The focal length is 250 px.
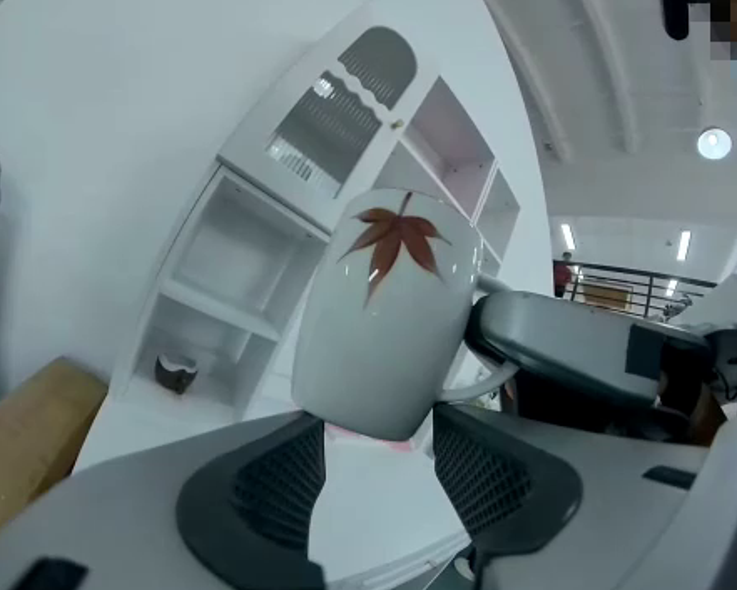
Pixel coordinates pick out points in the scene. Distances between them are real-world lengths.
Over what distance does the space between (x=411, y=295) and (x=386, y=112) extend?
0.643 m

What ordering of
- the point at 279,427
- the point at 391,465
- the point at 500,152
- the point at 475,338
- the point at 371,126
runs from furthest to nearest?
the point at 500,152 → the point at 391,465 → the point at 371,126 → the point at 475,338 → the point at 279,427

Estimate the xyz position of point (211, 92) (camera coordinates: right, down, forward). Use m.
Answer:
(-0.429, -0.546, 0.505)

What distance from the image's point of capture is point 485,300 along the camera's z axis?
0.331ft

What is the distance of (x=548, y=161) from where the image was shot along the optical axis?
3.961 metres

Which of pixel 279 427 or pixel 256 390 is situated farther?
pixel 256 390

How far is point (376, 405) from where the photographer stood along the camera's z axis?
8.5cm

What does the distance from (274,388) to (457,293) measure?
0.826 meters

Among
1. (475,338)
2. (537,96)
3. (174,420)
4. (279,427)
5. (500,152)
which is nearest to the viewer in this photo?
(279,427)

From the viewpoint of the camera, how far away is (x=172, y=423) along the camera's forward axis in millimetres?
399

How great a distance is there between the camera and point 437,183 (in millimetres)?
697

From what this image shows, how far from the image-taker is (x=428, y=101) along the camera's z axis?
73.6 cm

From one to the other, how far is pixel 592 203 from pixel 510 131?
438.6 cm

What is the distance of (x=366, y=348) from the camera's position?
8.4 centimetres

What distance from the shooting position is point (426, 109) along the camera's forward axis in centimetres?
77.4

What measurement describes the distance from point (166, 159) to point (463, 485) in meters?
0.798

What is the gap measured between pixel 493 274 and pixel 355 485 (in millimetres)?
905

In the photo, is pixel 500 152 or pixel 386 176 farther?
pixel 500 152

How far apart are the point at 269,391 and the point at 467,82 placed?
5.396ft

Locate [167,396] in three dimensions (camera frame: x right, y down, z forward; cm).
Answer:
(-44.4, 22.8, 45.4)

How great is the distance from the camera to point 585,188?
376.6 cm

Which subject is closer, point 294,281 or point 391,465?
point 294,281

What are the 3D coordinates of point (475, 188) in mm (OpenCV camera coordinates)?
(403, -404, 862)
